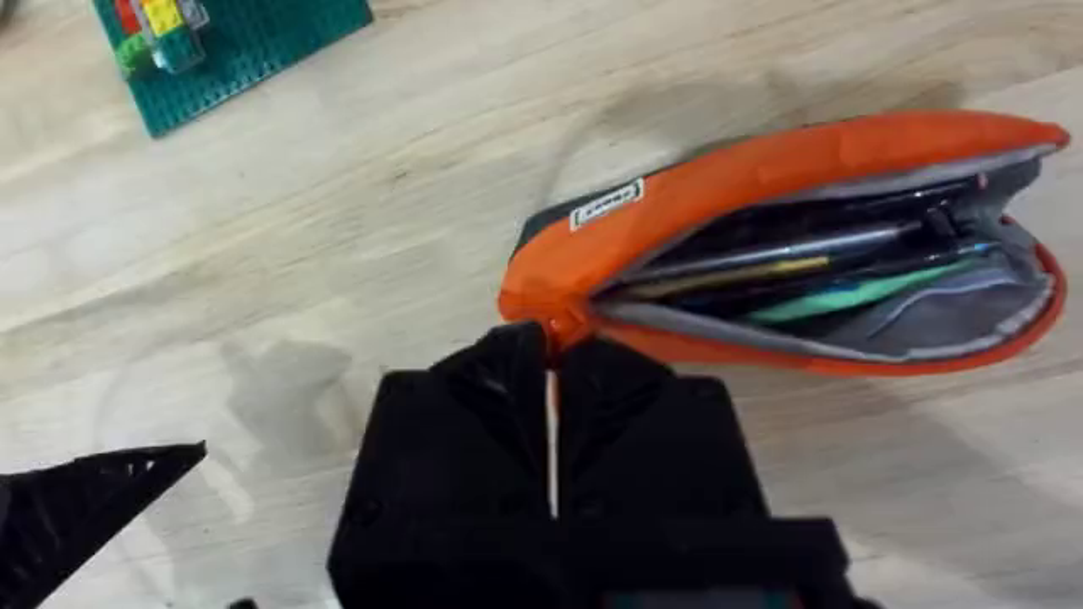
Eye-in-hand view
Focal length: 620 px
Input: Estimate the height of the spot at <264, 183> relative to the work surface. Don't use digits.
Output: zero inches
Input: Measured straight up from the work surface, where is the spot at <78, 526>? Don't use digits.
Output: six inches
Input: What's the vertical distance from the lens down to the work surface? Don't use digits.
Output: thirteen inches
